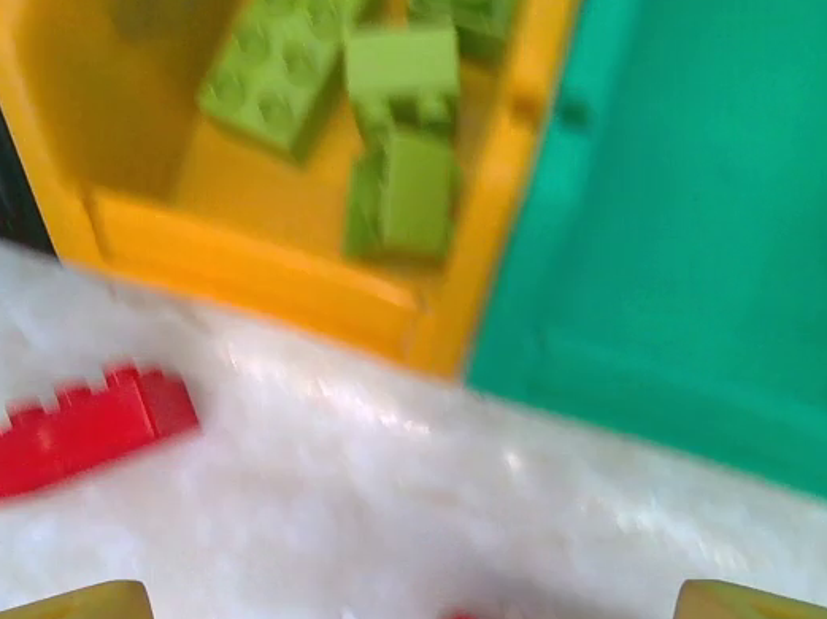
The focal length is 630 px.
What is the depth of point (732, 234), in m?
0.193
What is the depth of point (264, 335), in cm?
20.7
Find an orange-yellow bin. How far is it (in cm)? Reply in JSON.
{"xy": [132, 40], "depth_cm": 16.5}
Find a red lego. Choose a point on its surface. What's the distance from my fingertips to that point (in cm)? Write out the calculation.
Where the fingertips would meet: at (414, 612), depth ≈ 9.3 cm
Red lego: at (97, 426), depth ≈ 17.7 cm
Forward = object depth - fingertip depth = 17.7 - 9.3 = 8.4 cm
Right of the fingertips ≈ -9.0 cm
Down from the fingertips ≈ -2.1 cm
Total distance = √(forward² + right² + down²) = √(8.4² + (-9.0)² + (-2.1)²) = 12.5 cm
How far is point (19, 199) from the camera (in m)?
0.166
